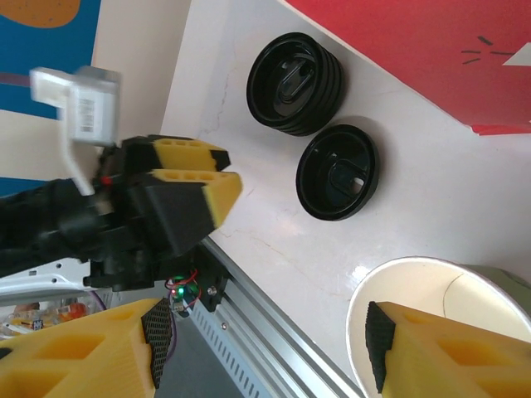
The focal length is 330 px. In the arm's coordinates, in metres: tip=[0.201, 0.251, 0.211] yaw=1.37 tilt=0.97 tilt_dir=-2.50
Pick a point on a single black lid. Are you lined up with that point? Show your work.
Single black lid: pixel (338, 172)
Where the gripper would land, going straight down: (476, 270)
Offset right in the image ≈ -0.110 m
Offset up in the image ≈ 0.085 m
Image right, in the arm's axes = (cos(yaw), sin(yaw)) = (cos(1.37), sin(1.37)) = (0.199, 0.980)
Image up, in the arm's axes = (-sin(yaw), cos(yaw)) = (-0.980, 0.199)
Move = offset right * image right + offset up * image up = -0.110 * (0.199, 0.980) + 0.085 * (-0.980, 0.199) = (-0.105, -0.091) m
New position = tip + move = (0.201, 0.251) + (-0.105, -0.091) = (0.096, 0.160) m
Distance to move = sqrt((-0.105)^2 + (-0.091)^2) = 0.139 m
Lined up (within 0.02 m)? 0.139 >= 0.02, so no
